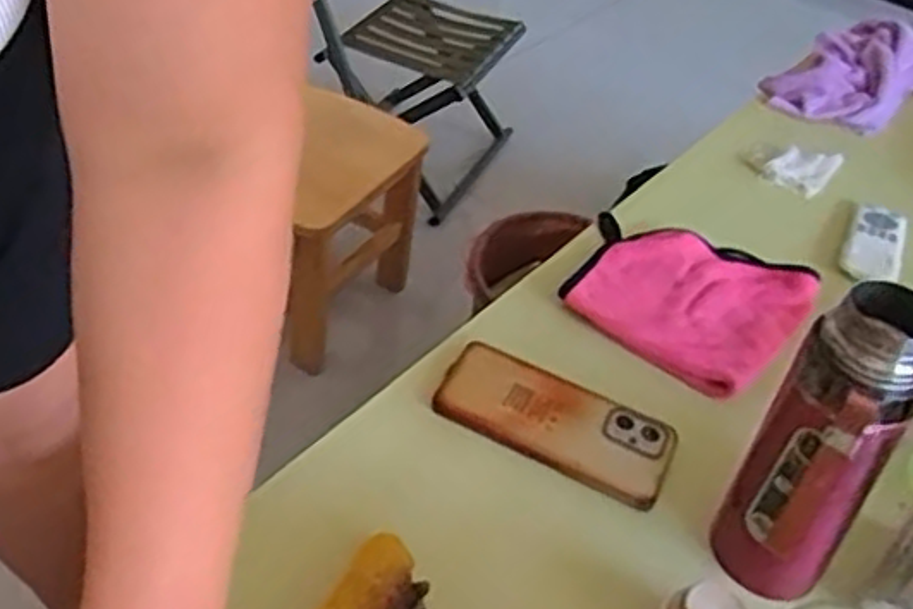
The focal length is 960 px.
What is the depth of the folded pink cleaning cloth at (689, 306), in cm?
80.9
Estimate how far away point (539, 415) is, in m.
0.678
